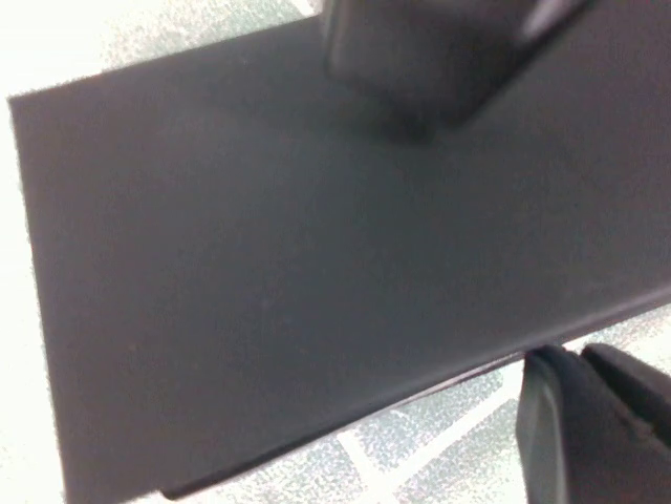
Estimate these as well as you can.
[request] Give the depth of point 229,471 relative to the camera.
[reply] 85 mm
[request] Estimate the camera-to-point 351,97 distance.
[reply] 103 mm
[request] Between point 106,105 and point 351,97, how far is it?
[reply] 39 mm
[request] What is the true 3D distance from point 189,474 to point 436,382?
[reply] 36 mm
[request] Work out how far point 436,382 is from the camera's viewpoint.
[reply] 92 mm
